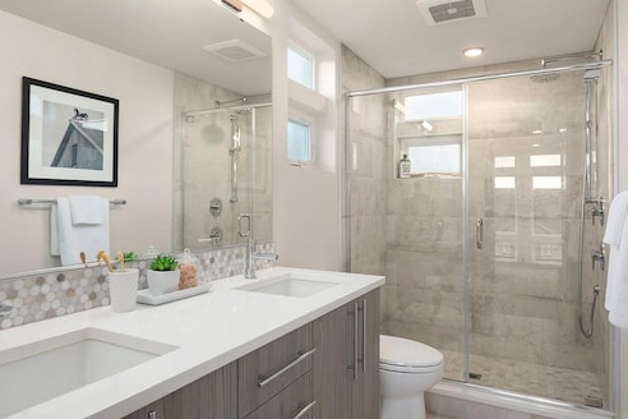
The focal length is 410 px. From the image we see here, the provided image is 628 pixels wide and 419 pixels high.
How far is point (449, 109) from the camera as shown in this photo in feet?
9.64

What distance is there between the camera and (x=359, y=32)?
2674 mm

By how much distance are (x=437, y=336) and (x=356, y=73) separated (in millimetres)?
2079

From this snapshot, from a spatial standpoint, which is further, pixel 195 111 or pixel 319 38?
pixel 319 38

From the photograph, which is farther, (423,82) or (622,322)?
(423,82)

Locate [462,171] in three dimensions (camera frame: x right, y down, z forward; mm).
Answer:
(1079, -271, 2910)

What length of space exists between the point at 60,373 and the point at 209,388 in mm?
441

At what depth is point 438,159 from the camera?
3067 mm

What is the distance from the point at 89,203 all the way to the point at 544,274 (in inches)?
110

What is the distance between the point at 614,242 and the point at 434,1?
5.18ft

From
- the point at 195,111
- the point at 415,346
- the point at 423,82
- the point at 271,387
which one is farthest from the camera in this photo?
the point at 423,82

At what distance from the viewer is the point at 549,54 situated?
9.71ft

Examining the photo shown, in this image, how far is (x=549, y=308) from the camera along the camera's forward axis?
2.78m

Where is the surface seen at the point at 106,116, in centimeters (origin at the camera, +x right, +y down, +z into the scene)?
(-66, -29, 137)

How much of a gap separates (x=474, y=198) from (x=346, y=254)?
103 centimetres

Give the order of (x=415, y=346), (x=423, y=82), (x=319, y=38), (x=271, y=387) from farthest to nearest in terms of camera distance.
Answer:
(x=423, y=82)
(x=319, y=38)
(x=415, y=346)
(x=271, y=387)

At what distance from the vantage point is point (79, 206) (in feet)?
4.22

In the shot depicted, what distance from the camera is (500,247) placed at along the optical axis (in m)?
2.90

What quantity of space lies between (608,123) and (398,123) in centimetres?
141

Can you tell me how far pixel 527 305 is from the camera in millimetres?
2854

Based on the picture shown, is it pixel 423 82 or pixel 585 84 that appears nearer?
pixel 585 84

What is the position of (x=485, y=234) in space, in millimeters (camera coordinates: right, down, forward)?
(1263, 184, 2921)

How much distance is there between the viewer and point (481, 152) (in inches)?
117
